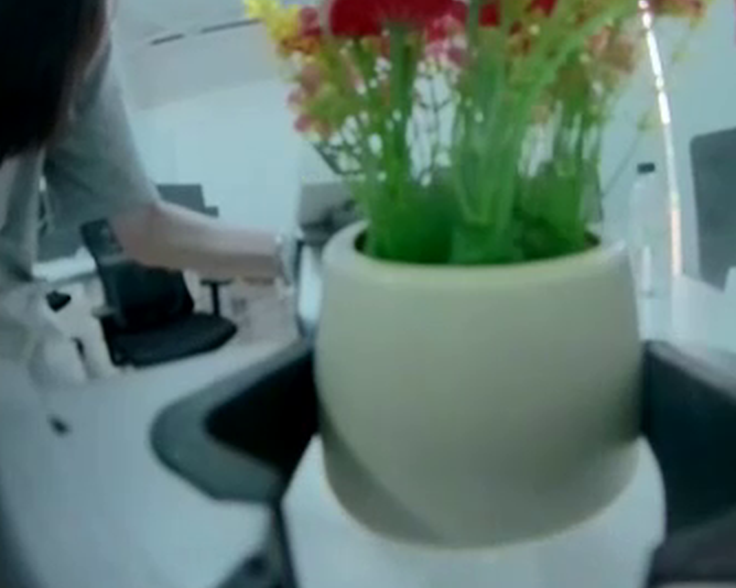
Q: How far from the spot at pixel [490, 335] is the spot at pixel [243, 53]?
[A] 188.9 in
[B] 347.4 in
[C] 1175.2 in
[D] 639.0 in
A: A
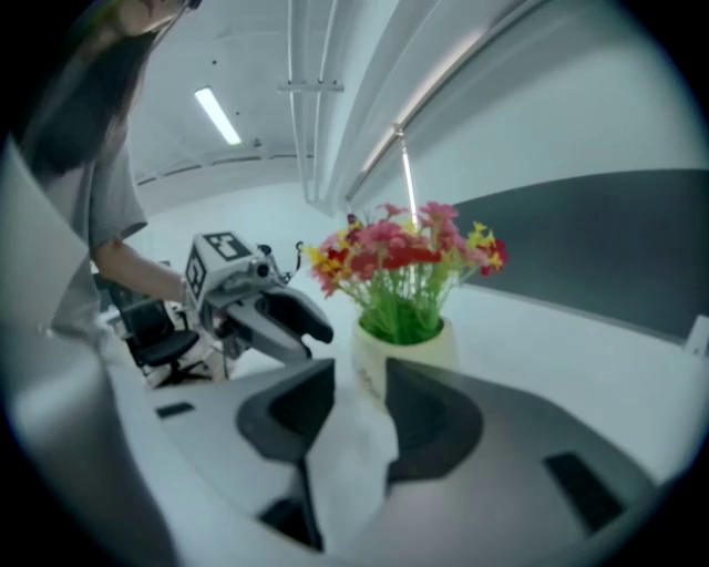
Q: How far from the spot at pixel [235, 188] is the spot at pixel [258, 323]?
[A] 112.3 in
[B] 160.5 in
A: B
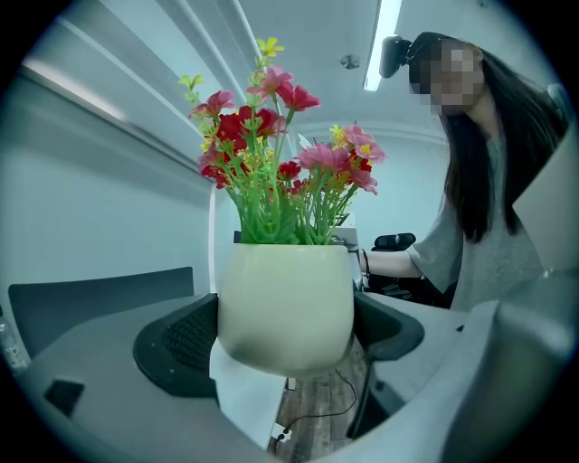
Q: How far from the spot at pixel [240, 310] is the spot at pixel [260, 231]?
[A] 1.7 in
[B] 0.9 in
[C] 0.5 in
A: A
